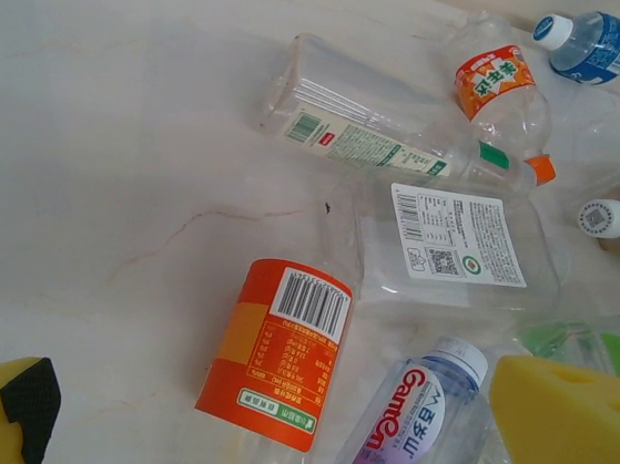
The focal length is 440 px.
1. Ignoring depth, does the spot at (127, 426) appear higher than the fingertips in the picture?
No.
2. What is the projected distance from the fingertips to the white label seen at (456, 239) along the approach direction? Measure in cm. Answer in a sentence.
In the gripper's forward direction, the gap from the tips to the white label seen at (456, 239) measures 15.9 centimetres.
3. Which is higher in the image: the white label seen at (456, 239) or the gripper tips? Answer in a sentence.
In the image, the white label seen at (456, 239) appears higher than the gripper tips.
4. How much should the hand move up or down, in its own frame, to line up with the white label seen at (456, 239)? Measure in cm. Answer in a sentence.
The gripper's vertical error to the white label seen at (456, 239), expressed in its own frame, is 5.3 centimetres down.
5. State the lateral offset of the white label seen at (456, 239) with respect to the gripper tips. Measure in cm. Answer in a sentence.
The lateral offset of the white label seen at (456, 239) from the gripper fingertips is 11.1 centimetres to the right.
